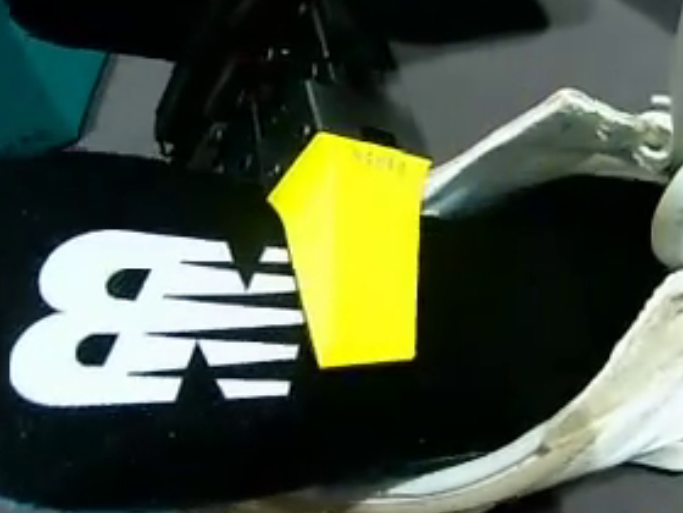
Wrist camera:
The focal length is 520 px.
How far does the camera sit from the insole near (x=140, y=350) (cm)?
about 6.6 cm
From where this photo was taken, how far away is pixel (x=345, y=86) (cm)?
about 9.5 cm
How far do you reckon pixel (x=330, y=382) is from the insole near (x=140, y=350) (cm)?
about 3.1 cm
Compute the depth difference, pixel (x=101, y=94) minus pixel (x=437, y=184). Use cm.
about 20.7 cm
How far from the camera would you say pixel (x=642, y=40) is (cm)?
about 30.9 cm
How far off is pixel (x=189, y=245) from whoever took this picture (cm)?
about 7.9 cm
